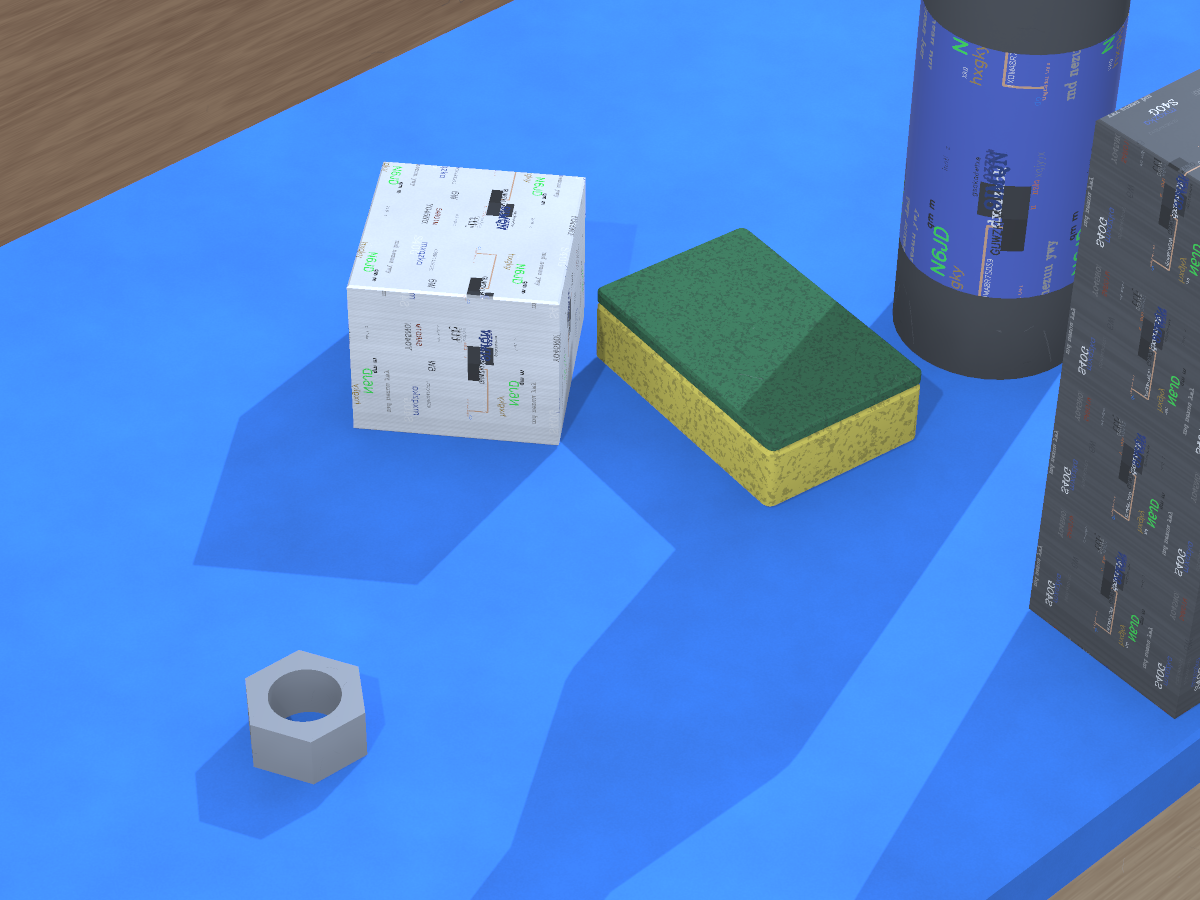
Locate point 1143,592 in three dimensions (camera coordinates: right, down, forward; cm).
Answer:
(18.4, 4.8, 107.3)

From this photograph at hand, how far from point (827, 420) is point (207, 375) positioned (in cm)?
24.5

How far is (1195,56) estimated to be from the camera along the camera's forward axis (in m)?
1.403

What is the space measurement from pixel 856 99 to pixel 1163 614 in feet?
1.239

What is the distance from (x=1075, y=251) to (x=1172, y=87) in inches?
7.81

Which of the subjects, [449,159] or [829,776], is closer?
[829,776]

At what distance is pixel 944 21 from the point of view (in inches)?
44.99

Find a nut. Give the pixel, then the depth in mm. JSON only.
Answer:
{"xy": [310, 739], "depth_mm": 1049}

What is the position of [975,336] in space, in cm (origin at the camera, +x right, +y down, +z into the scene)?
(14.4, -4.4, 121.7)

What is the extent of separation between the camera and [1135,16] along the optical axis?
142.8cm

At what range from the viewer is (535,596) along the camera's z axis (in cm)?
113.3

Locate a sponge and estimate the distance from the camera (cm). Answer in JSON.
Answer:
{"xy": [757, 365], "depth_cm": 118.0}

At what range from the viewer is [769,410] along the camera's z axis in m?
1.160

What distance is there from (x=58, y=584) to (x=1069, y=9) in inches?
16.32

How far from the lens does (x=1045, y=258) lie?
3.916 feet

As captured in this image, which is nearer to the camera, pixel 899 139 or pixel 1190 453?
pixel 1190 453

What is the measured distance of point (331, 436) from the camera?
3.933 ft

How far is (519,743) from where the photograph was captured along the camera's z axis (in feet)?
3.535

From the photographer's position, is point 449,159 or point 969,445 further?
point 449,159
